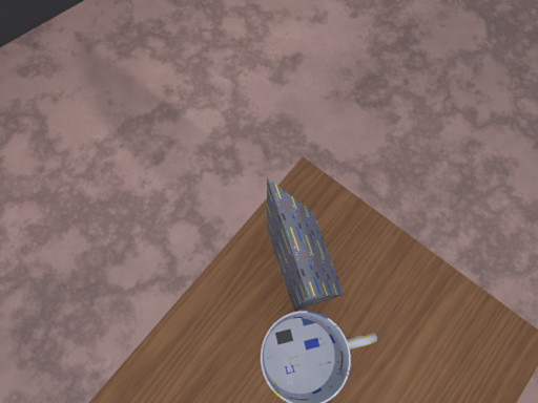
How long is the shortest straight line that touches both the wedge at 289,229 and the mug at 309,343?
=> 0.7 centimetres.
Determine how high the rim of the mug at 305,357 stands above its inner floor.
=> 8.9 centimetres.
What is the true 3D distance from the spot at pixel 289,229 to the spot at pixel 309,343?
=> 19.9 centimetres.
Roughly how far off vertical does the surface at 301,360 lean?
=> 90 deg.
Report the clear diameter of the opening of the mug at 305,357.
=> 9.3 centimetres.
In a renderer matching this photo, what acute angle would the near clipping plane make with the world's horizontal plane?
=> 18 deg.
